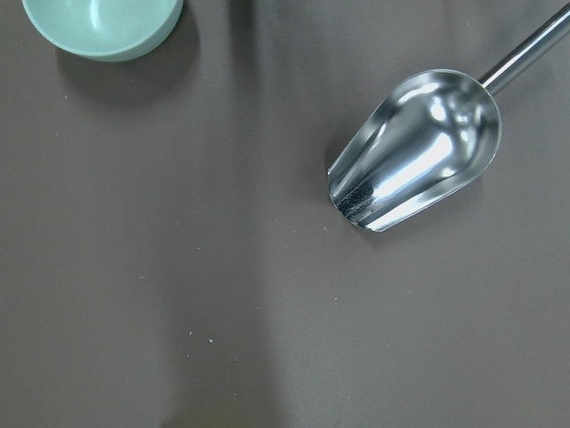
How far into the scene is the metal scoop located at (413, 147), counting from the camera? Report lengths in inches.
Maybe 13.5 in.

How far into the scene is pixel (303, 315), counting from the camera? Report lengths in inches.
Maybe 14.4 in.

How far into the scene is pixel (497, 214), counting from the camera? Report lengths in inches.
Maybe 14.3 in.

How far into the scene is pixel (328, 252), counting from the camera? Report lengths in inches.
Maybe 14.5 in.

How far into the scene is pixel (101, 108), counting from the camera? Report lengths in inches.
Maybe 15.0 in.

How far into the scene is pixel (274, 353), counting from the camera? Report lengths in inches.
Maybe 14.4 in.

